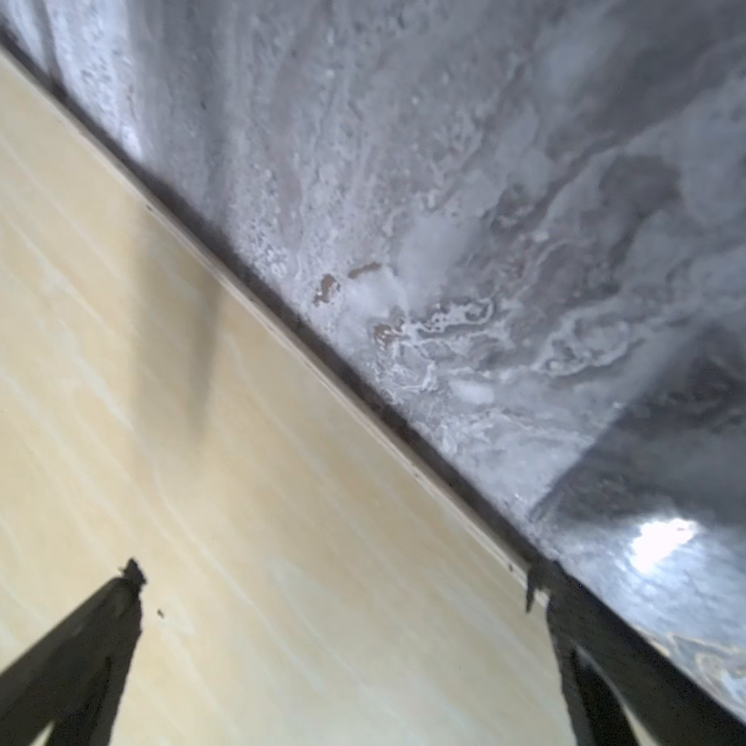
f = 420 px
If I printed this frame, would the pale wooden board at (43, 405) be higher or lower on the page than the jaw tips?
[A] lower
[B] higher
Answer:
B
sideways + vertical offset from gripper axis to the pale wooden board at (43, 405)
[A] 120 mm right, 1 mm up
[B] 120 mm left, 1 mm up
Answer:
B
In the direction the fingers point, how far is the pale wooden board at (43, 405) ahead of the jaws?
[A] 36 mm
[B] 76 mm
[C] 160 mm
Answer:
B
